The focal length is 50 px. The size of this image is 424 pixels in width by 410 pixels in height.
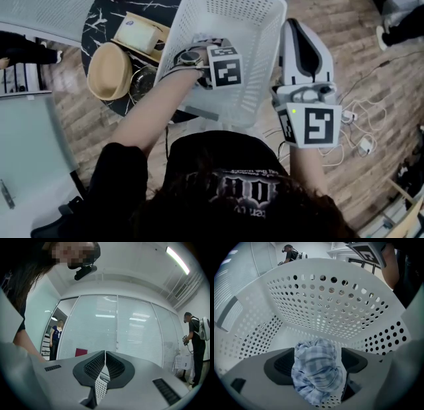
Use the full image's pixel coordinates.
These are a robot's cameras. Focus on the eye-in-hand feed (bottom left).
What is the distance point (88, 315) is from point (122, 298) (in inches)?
37.72

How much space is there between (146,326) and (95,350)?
1094 mm

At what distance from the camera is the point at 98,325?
0.89 meters

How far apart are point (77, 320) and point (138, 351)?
126.2cm

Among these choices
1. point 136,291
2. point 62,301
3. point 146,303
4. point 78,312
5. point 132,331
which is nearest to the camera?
point 132,331

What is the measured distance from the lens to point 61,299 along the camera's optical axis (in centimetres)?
139.0

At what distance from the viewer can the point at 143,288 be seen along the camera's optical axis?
1519 mm

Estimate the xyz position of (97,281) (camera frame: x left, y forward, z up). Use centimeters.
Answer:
(33.6, 165.3, 187.8)

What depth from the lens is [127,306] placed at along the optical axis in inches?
41.95

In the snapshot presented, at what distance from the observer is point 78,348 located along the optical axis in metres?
0.73

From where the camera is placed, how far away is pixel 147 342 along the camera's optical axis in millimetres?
724

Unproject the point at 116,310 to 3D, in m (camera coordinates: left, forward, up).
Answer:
(-0.238, 1.005, 0.320)

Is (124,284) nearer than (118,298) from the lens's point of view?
No

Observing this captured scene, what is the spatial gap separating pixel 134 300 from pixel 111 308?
2.480 ft

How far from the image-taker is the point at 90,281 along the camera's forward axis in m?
1.70

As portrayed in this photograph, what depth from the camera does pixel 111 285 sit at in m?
1.47

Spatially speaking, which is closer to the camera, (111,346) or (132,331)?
(111,346)
